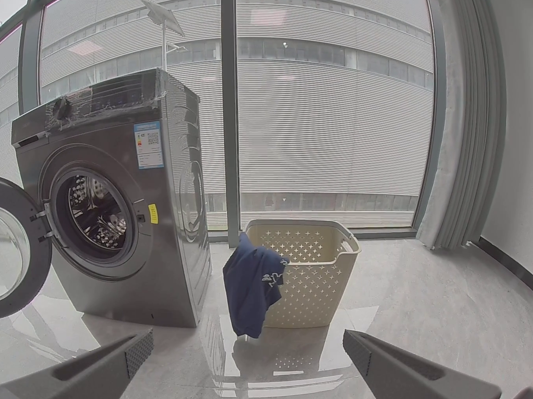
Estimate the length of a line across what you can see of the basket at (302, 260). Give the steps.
Physical span ≈ 41.7 cm
Opposite edges: (302, 220), (302, 328)
Span in the image = 328 − 220 = 108 px
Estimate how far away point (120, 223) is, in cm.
85.9
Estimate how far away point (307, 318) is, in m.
0.688
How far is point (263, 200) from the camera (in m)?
1.313
